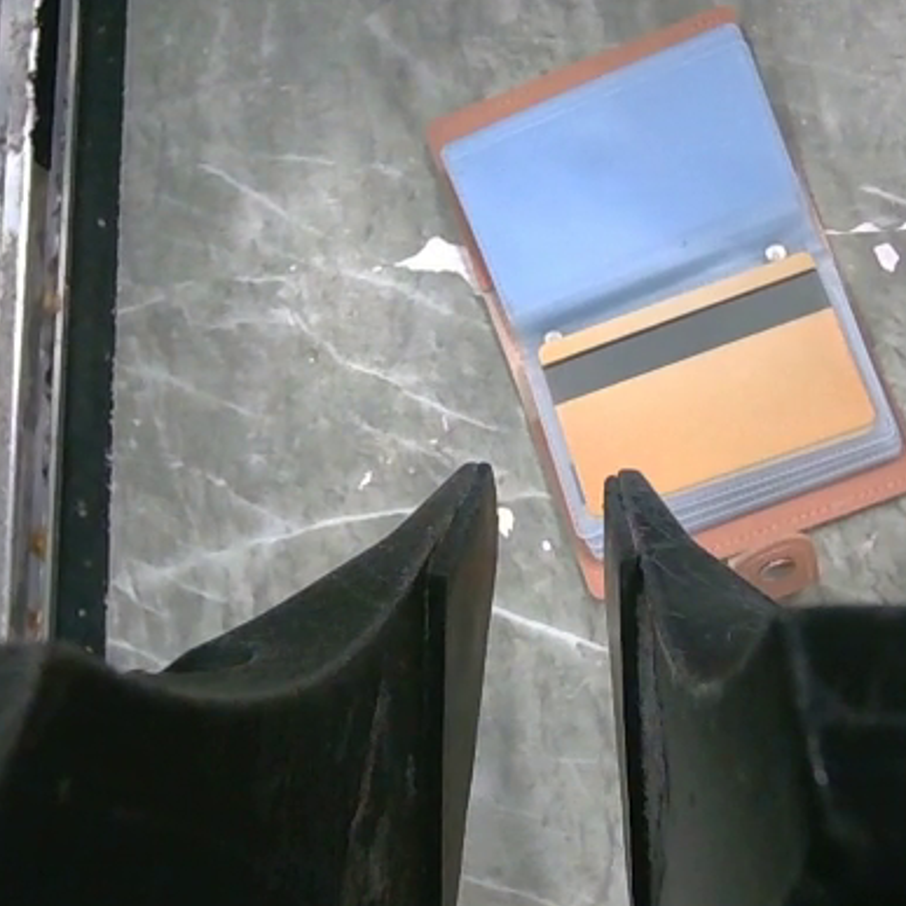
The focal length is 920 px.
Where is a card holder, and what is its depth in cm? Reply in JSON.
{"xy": [673, 319], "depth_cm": 27.2}
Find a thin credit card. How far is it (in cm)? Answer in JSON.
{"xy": [731, 378], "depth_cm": 26.5}
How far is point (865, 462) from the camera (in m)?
0.262
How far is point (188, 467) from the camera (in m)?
0.301
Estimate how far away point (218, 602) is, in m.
0.294
